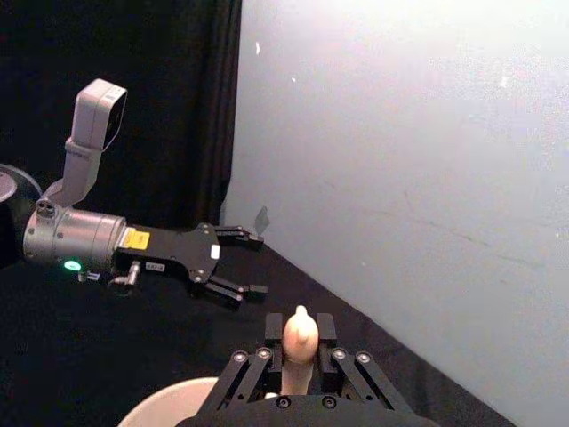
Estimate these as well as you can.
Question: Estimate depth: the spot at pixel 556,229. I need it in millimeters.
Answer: approx. 351 mm

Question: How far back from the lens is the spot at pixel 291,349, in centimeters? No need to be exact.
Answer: approx. 14 cm

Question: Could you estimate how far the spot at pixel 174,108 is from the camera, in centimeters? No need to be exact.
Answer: approx. 92 cm

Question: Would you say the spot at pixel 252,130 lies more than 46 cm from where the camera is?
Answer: yes

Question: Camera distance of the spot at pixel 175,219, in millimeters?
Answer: approx. 1003 mm

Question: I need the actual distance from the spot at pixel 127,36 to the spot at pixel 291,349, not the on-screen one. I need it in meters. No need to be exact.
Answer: approx. 0.91 m

